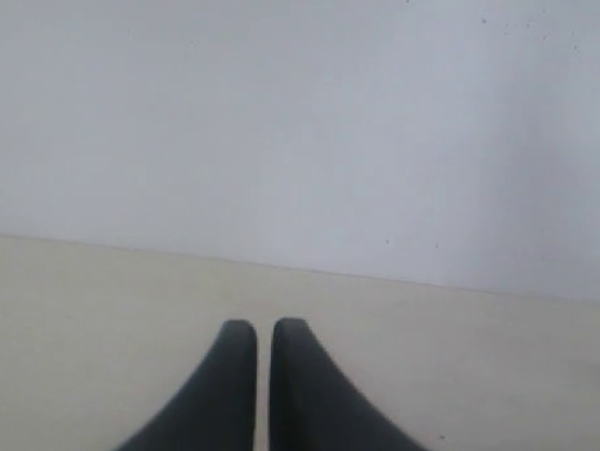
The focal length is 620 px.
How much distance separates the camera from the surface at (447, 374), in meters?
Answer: 0.553
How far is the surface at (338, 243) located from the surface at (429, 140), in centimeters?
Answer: 14.7
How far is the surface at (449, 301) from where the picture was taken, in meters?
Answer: 0.686
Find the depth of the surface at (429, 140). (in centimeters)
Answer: 64.9
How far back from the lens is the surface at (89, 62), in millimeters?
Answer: 624
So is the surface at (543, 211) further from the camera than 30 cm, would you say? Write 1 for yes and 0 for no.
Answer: 1
